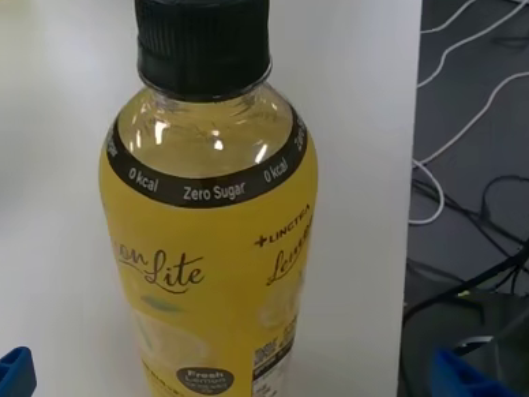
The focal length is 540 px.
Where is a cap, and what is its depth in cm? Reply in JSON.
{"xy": [201, 21], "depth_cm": 10.8}
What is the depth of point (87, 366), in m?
0.277
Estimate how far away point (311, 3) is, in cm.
56.1
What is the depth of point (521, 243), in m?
1.279
